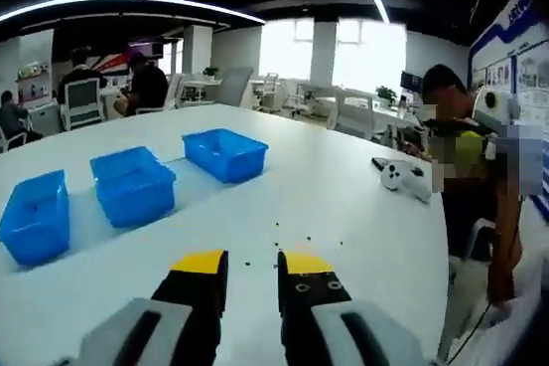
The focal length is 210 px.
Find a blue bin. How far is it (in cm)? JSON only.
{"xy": [243, 164], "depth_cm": 39.6}
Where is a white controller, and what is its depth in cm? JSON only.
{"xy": [397, 176], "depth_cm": 37.9}
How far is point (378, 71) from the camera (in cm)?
356.4
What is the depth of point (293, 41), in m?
4.427
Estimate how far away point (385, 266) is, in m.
0.203
